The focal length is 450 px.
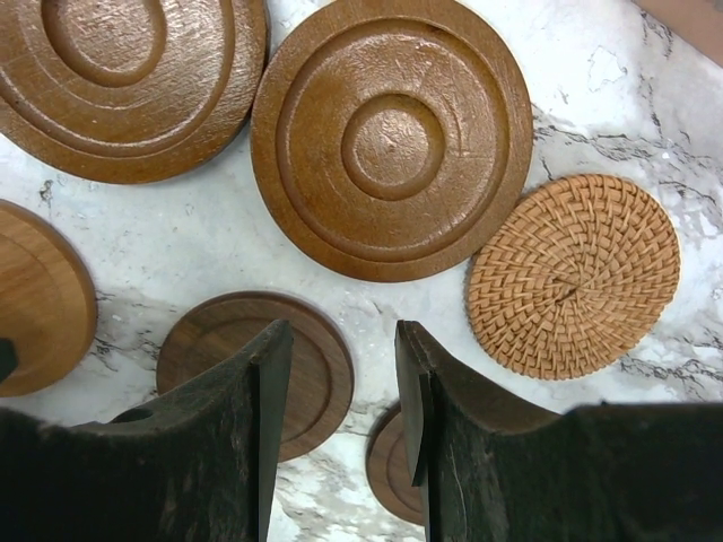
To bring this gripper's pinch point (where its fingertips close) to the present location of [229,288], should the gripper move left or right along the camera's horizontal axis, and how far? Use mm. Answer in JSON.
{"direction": "left", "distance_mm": 52}

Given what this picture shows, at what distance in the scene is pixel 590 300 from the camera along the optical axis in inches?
7.98

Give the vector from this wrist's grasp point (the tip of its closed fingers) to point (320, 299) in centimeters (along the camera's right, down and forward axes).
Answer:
(-1.3, -0.6, 5.1)

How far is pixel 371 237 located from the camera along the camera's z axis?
0.602ft

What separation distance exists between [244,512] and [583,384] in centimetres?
19.5

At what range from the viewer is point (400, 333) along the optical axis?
129mm

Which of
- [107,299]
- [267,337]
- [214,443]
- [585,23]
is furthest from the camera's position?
[107,299]

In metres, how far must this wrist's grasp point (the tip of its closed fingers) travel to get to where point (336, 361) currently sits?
0.06

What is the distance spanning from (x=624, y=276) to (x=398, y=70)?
0.14 meters

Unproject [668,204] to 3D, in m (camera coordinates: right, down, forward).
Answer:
(0.137, -0.031, 0.198)

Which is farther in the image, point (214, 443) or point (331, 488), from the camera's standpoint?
point (331, 488)

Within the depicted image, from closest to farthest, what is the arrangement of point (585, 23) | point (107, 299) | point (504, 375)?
1. point (585, 23)
2. point (107, 299)
3. point (504, 375)

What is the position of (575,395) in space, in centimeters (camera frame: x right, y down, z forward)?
(10.9, 6.3, 22.7)

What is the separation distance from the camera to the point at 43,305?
0.606ft

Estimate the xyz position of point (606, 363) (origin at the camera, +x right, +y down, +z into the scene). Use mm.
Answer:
(118, 44, 215)

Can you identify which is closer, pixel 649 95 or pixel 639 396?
pixel 649 95

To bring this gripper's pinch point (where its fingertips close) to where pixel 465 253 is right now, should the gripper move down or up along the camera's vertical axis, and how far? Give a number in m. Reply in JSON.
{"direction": "up", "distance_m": 0.026}

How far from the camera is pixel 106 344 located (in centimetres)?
19.9

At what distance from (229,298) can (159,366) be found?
4.6 cm

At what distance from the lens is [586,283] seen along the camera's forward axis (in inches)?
7.86

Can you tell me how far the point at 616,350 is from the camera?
213 millimetres

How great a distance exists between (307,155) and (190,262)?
0.07m

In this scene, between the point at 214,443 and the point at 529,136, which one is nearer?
the point at 214,443

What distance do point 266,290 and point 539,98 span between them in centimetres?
14.0

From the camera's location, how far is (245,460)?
0.09 m

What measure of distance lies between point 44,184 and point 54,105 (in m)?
0.03

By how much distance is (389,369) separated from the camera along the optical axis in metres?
0.21
